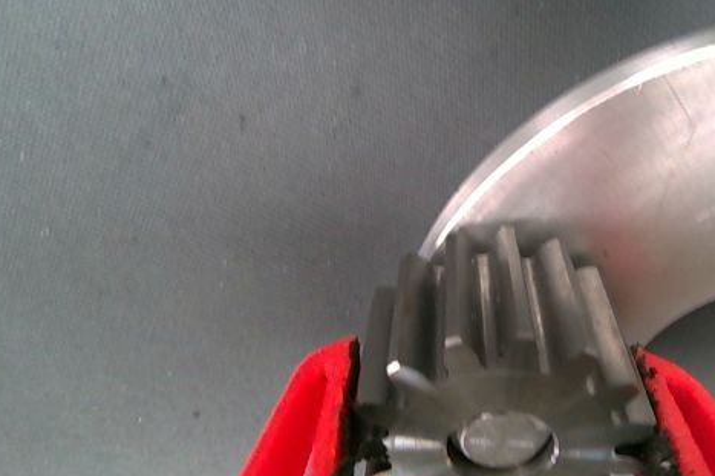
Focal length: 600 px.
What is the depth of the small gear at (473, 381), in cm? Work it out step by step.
Actual span: about 3.7 cm
Endpoints: (358, 396), (633, 362)
Apparent span = sqrt((633 - 358)^2 + (396 - 362)^2) = 277 px
Depth = focal length * actual span / apparent span = 600 * 3.7 / 277 = 8.0 cm
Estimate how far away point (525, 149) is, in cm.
9.2
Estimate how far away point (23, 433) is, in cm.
13.8
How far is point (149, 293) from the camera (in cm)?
11.4
